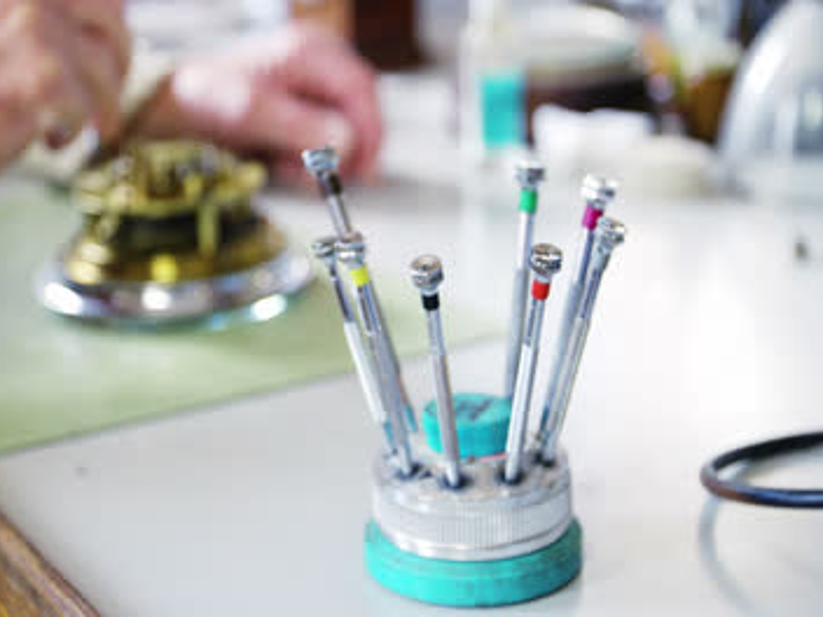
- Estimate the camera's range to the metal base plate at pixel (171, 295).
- Looks like 77.1 centimetres.
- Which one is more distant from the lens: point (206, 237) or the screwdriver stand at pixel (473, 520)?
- Point (206, 237) is the more distant one.
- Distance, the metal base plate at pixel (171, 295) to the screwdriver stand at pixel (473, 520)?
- roughly 25.9 centimetres
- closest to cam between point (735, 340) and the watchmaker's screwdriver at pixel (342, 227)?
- The watchmaker's screwdriver at pixel (342, 227), by the look of it.
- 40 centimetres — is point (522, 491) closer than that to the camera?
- No
